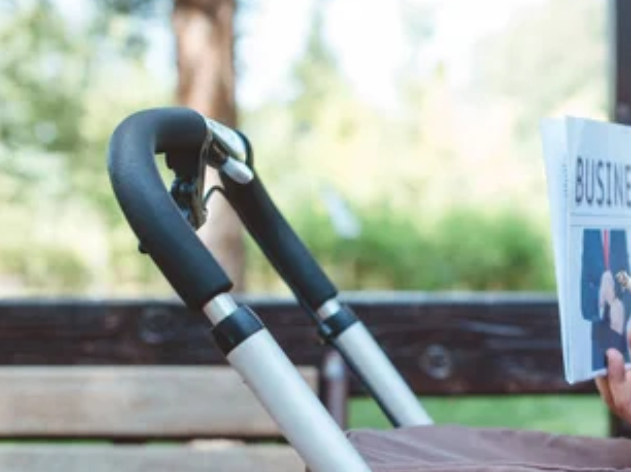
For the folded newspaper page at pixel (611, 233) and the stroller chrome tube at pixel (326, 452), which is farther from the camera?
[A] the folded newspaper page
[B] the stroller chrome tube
[A] the folded newspaper page
